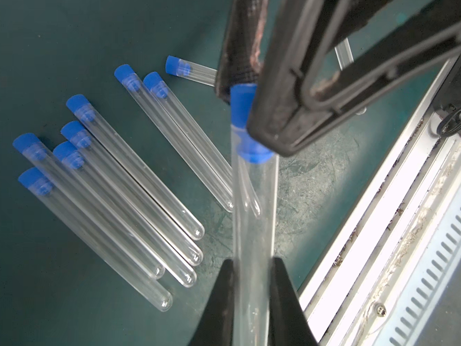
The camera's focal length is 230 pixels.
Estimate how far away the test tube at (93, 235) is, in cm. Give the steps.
True span ≈ 15.9 cm
Edges: (25, 171), (169, 307)
Span in pixels = √((169 - 25)² + (307 - 171)²) = 198 px
Distance from the camera = focal length × true span / span in pixels = 230 × 15.9 / 198 = 18.5 cm
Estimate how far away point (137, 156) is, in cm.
20.4
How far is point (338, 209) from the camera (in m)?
0.234
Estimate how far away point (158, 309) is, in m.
0.200
